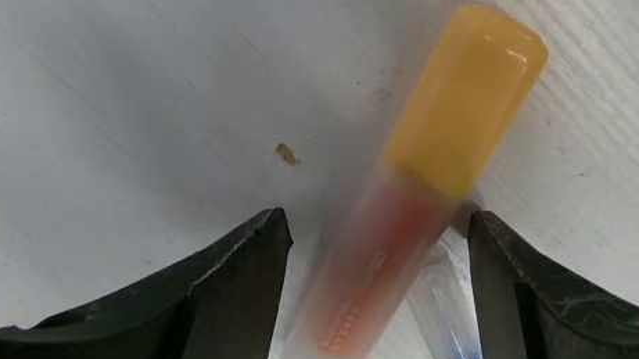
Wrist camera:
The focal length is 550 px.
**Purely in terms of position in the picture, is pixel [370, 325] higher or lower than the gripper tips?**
lower

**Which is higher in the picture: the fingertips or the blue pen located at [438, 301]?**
the fingertips

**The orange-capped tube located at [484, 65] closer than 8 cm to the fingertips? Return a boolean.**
true

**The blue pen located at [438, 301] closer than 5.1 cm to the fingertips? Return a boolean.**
true

